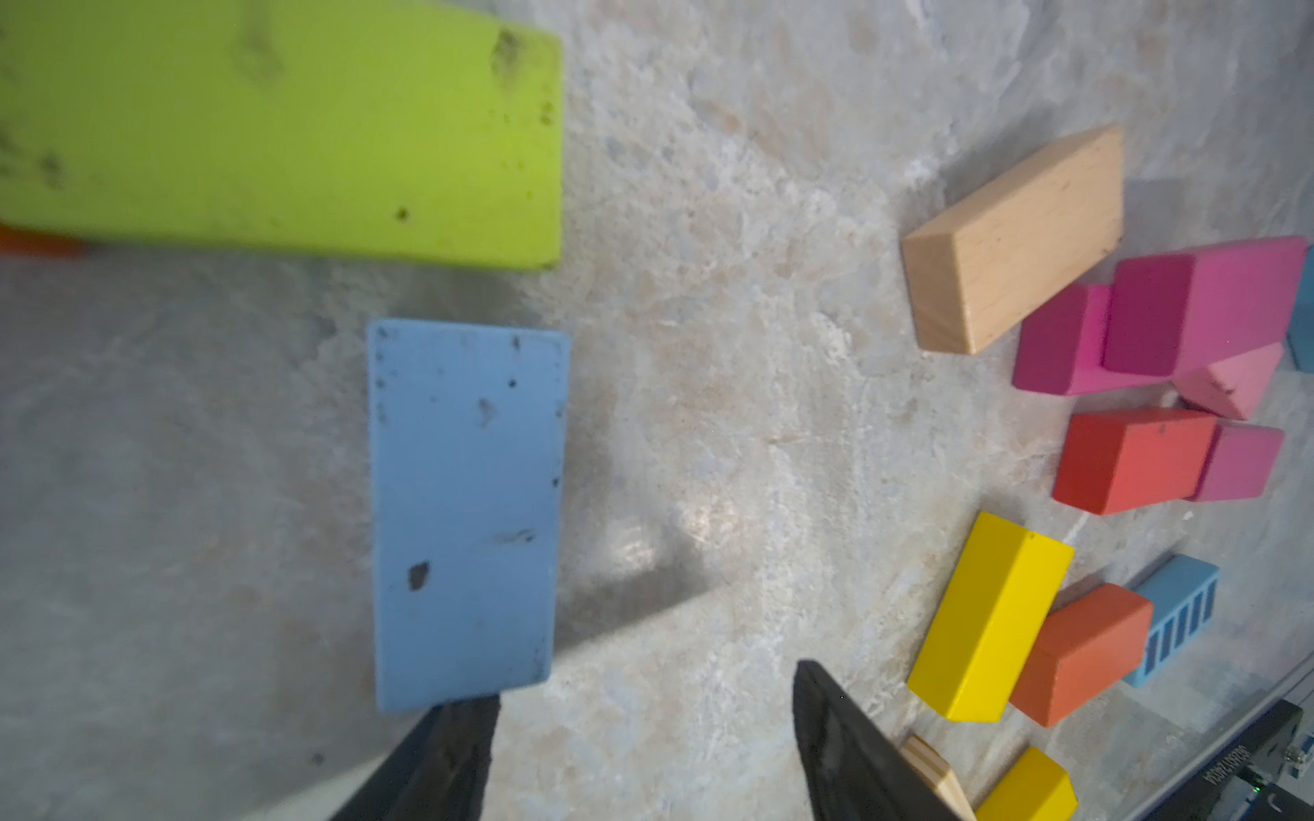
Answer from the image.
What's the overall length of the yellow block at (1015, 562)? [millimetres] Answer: 59 millimetres.
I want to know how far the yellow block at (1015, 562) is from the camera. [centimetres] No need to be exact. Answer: 14 centimetres.
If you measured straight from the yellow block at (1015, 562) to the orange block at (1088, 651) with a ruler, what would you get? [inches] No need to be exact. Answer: 3 inches.
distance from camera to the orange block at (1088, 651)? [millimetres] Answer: 168 millimetres.
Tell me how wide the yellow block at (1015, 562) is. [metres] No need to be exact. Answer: 0.03 metres.
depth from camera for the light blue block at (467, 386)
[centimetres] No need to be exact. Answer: 7 centimetres.
